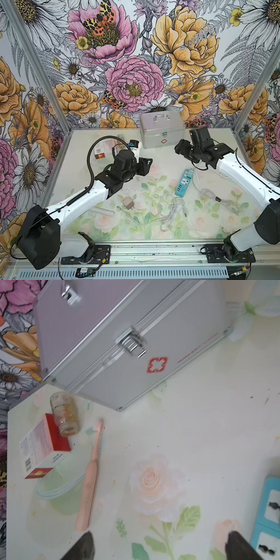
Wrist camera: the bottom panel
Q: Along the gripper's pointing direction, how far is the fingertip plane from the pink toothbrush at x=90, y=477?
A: Looks like 25.3 centimeters.
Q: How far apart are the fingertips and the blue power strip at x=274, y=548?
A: Approximately 20.0 centimeters.
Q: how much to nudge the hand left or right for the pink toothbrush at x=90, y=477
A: 15.1 centimeters left or so.
